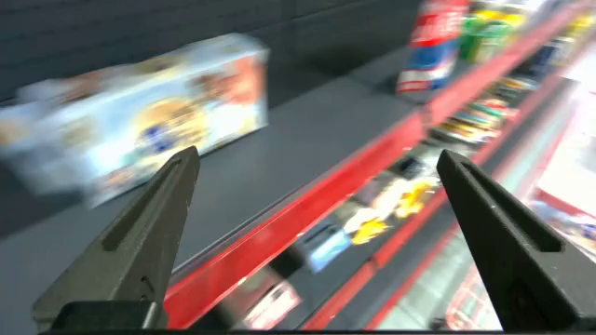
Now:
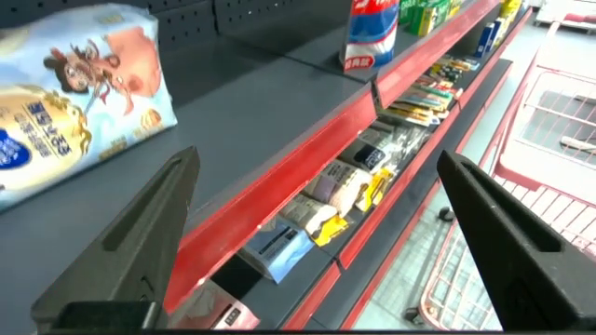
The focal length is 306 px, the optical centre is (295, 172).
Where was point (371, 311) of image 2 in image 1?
[397, 316]
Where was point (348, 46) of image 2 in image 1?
[404, 72]
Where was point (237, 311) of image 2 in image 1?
[281, 289]
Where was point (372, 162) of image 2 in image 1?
[414, 173]
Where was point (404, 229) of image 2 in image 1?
[438, 241]
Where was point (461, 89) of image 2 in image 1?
[515, 109]
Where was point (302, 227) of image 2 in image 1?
[342, 225]
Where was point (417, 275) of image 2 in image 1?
[447, 288]
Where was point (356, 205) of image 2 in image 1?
[395, 211]
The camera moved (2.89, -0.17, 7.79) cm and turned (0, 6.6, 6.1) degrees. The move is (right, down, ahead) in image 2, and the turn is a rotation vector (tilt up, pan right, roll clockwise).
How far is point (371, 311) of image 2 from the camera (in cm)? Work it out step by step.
Match in image 1: (397, 316)
Lens distortion: small
Corrected for the turn = (397, 316) rotated by (0, -6.6, -6.1) degrees = (373, 302)
Parallax in y = 302 - 311 = -9 px, too small to triangulate
Depth by eye ~ 109.0 cm
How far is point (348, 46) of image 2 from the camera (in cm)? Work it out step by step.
Match in image 1: (404, 72)
Lens distortion: small
Corrected for the turn = (404, 72) rotated by (0, -6.6, -6.1) degrees = (355, 66)
Parallax in y = 66 - 46 = 20 px
Pixels from centre = 66 - 172 = -106 px
Depth = (focal length * move down - pixels from centre * move ahead) / parallax = (306 * (-0.17) - (-106) * 7.79) / 20 = (-52.02 - (-825.74)) / 20 = 773.72 / 20 = 38.7 cm
